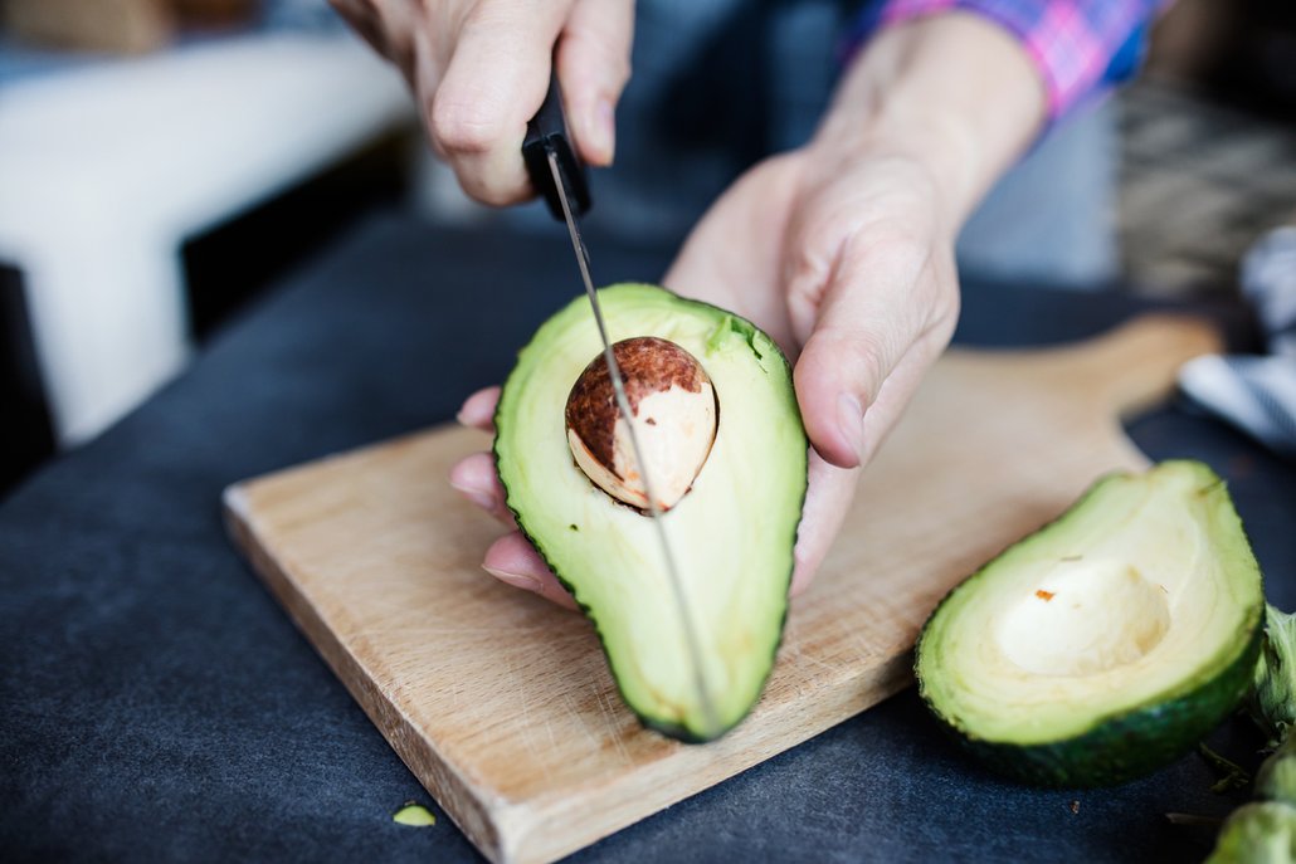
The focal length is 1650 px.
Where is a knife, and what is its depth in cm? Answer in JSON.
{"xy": [569, 205], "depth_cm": 43.8}
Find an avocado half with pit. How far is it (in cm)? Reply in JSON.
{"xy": [693, 489], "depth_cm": 38.3}
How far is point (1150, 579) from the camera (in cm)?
40.7
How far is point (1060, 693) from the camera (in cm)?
37.0
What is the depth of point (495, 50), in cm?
43.5
